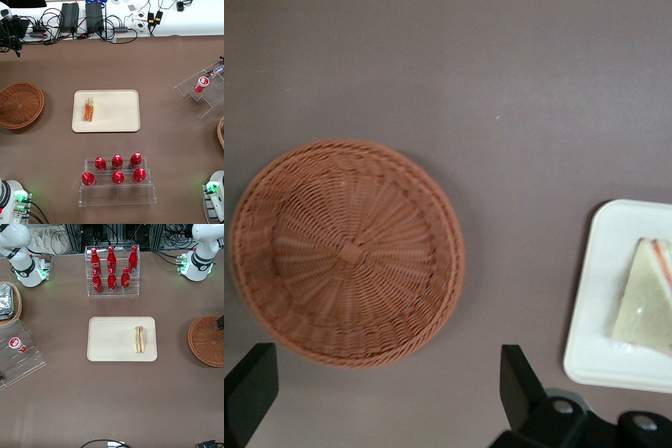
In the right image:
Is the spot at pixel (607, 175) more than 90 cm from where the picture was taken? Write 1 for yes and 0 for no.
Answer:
0
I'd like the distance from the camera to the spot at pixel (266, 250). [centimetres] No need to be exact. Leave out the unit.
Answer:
49
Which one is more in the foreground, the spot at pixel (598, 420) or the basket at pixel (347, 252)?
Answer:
spot at pixel (598, 420)
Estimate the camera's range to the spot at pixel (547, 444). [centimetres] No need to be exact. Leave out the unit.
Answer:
9
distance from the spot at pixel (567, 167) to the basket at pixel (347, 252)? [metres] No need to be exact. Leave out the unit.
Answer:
0.31
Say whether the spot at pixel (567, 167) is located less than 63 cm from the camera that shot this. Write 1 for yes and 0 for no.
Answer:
1
